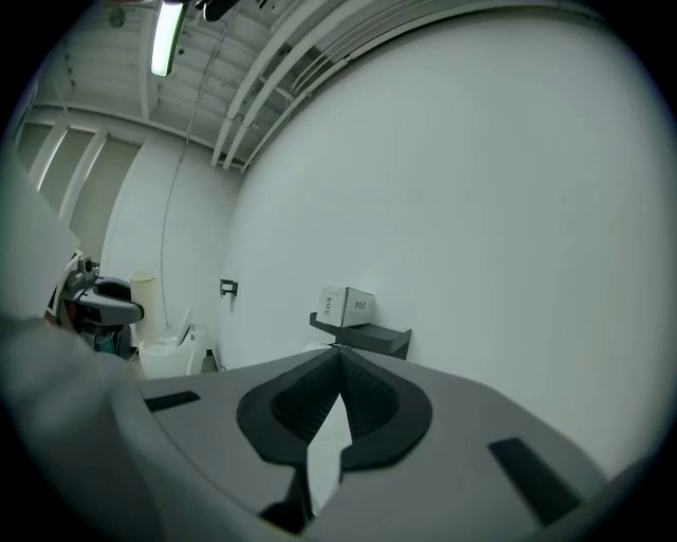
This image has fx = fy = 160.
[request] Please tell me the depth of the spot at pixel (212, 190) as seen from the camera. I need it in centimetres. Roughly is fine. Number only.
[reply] 172
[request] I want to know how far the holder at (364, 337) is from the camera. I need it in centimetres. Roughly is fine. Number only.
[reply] 22
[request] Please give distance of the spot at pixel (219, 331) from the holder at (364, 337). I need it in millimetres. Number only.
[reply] 1844
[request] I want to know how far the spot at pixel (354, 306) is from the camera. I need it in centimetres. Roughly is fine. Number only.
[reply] 26
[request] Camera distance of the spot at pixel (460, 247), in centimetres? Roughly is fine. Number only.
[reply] 23
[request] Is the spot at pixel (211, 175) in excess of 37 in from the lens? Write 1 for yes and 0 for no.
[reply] 1
